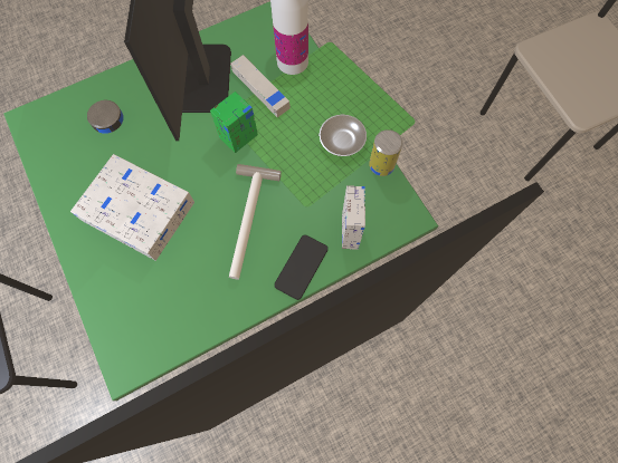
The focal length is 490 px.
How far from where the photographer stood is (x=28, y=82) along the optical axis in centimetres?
241.6

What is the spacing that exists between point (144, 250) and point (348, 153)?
0.548 metres

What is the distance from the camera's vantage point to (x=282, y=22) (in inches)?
46.07

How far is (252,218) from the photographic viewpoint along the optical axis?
119.3 cm

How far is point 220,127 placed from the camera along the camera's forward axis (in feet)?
3.942

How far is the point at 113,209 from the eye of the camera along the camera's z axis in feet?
3.790

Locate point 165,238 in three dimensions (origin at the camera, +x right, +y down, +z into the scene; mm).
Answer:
(-339, 15, 1171)

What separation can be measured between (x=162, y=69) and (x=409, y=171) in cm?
145.2

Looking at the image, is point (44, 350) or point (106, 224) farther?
point (44, 350)

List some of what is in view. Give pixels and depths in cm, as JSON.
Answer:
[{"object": "hammer", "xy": [249, 211], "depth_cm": 119.2}, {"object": "box", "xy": [235, 122], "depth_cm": 116.0}, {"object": "can", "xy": [386, 152], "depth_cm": 113.5}]

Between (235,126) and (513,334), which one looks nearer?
(235,126)

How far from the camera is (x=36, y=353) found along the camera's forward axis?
1.991 metres

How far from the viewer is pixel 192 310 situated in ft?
3.741

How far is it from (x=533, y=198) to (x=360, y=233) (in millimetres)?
385

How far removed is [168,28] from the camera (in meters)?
1.046

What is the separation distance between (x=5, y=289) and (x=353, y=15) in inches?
82.12

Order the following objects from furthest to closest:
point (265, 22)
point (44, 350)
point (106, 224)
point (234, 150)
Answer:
point (44, 350) → point (265, 22) → point (234, 150) → point (106, 224)

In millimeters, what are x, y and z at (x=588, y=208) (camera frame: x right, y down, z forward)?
(1237, -105, 2178)
